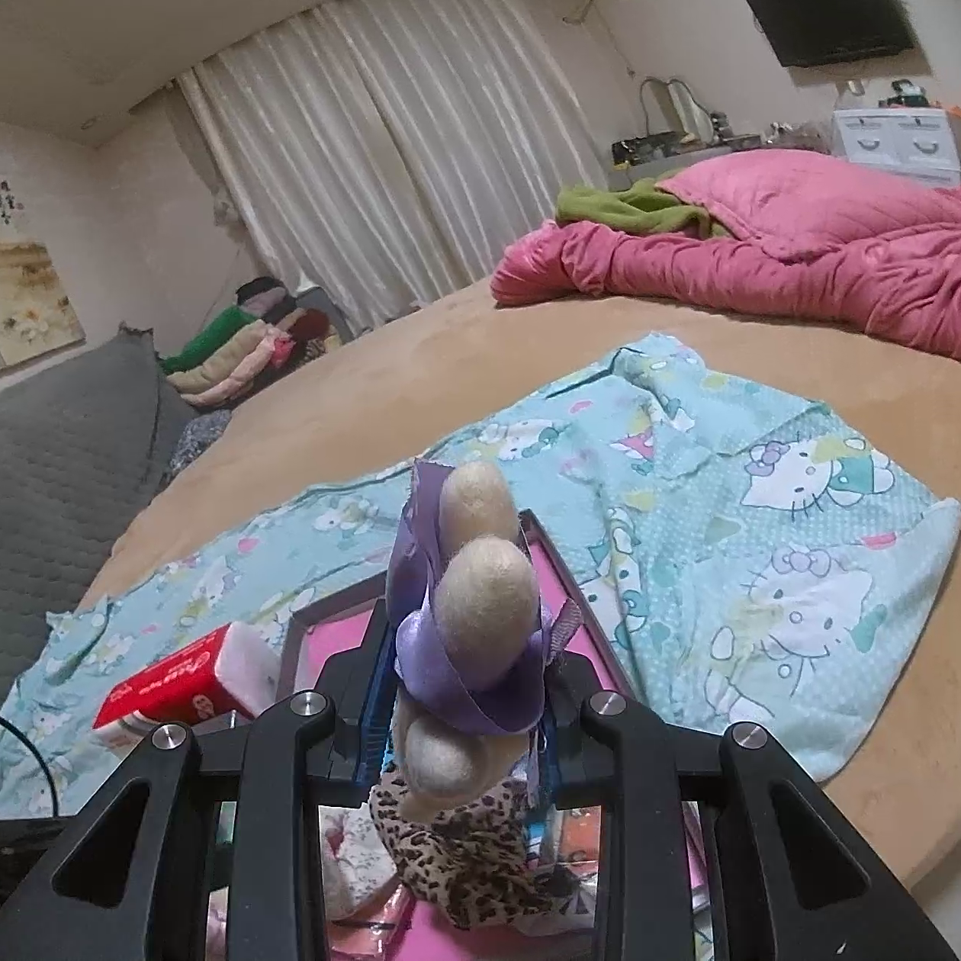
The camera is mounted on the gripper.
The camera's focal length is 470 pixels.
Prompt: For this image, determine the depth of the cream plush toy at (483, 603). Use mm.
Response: 73 mm

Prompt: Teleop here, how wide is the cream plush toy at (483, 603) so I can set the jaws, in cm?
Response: 3 cm

